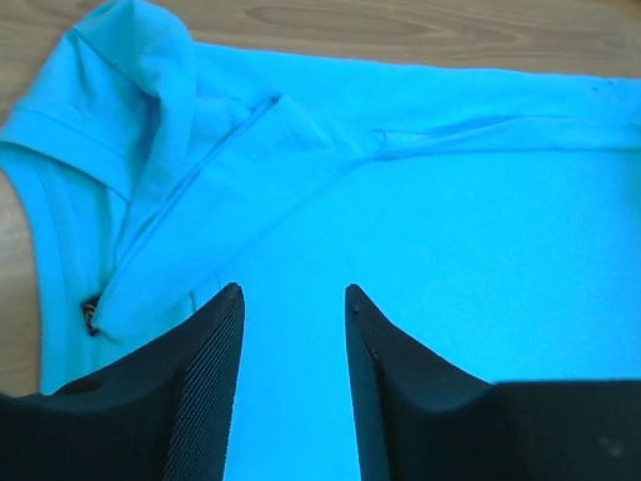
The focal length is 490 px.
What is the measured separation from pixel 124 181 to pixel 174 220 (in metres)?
0.032

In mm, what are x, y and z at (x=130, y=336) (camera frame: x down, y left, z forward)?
(48, 95, 244)

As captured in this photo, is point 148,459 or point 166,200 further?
point 166,200

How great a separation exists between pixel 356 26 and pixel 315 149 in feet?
0.336

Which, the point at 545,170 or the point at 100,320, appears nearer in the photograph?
the point at 100,320

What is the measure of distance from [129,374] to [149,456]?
0.019 meters

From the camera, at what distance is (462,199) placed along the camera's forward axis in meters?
0.381

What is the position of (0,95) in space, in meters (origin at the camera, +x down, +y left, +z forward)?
(-0.069, 0.152, 0.226)

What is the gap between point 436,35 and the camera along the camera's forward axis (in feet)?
1.246

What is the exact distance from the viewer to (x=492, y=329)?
0.391 meters

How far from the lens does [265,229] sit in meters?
0.290

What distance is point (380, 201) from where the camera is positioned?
0.339m

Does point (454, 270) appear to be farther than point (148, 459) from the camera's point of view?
Yes

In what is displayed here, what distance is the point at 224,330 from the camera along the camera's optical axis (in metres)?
0.113

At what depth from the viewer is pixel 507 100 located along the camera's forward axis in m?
0.415

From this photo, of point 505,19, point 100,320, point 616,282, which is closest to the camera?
point 100,320

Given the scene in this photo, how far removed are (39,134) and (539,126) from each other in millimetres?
391

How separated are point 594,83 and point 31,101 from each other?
494 mm

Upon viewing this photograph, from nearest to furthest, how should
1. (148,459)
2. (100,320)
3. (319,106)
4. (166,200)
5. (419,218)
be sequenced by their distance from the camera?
(148,459)
(100,320)
(166,200)
(319,106)
(419,218)

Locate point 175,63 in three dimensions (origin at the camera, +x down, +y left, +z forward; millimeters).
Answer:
(-83, 67, 224)

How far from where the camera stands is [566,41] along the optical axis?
0.473 m

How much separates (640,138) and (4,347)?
0.594m

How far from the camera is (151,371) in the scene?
0.081m
